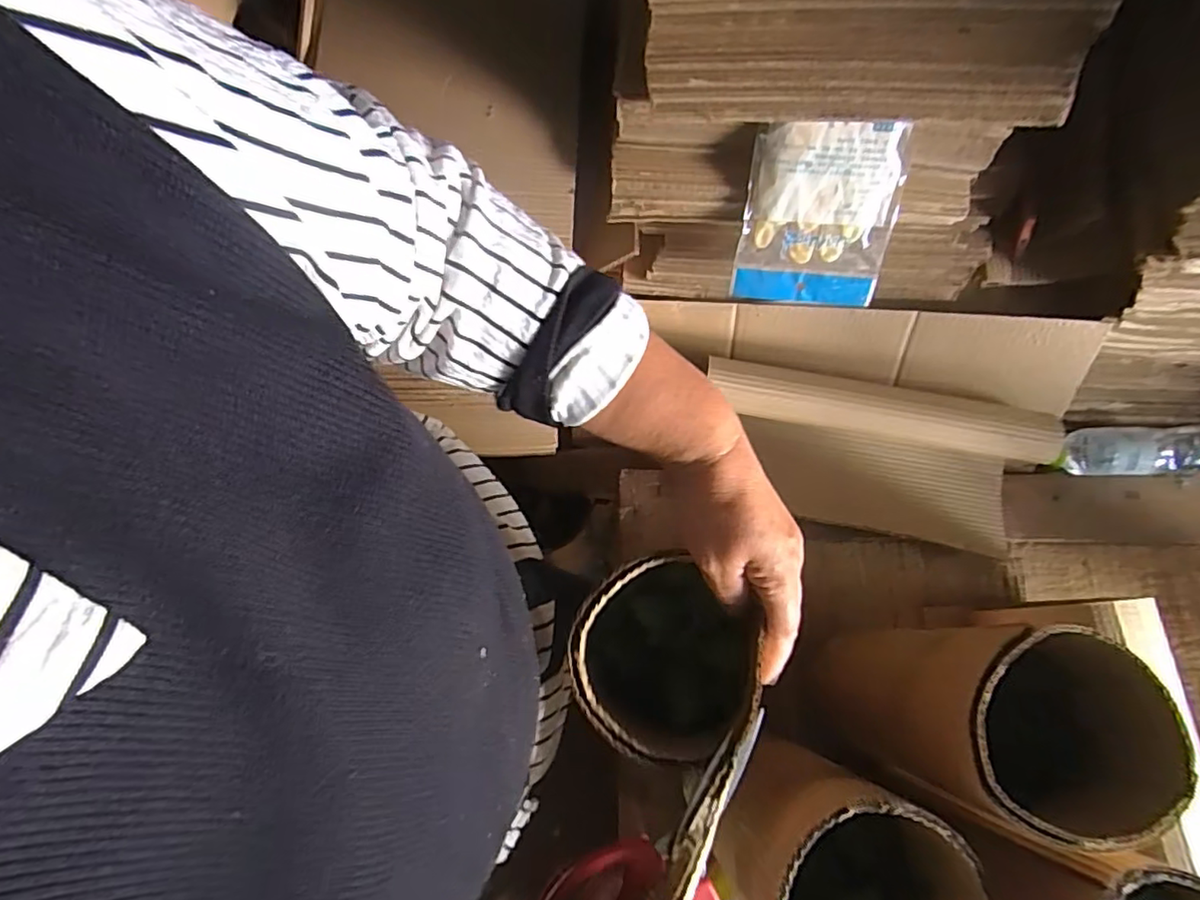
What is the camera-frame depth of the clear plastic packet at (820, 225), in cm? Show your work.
Opposite edges: (820, 120), (820, 306)
True size across the line of sight: about 17.6 cm
Size in the image = 306 - 120 = 186 px
Focal length: about 600 px
Depth = focal length * true size / size in the image = 600 * 17.6 / 186 = 56.8 cm
